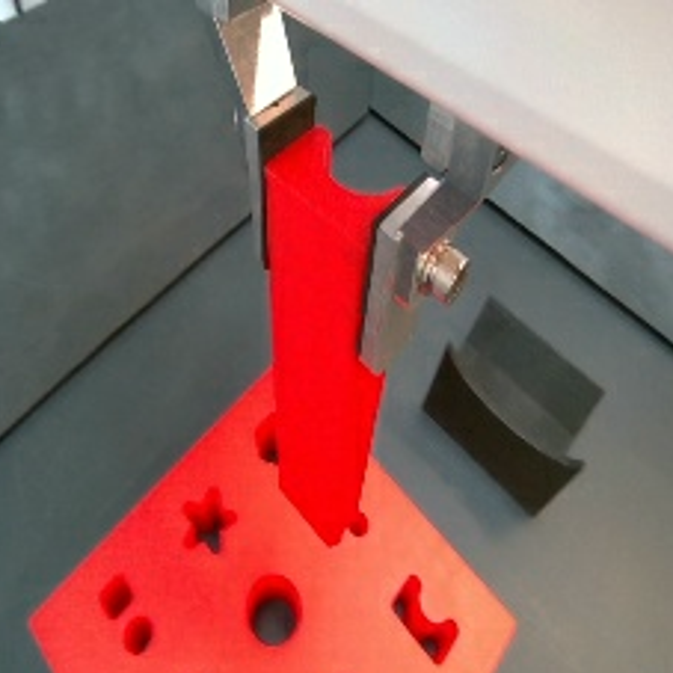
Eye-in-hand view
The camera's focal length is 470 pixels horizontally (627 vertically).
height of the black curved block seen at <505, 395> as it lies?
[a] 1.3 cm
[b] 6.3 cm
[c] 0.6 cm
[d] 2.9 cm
[b] 6.3 cm
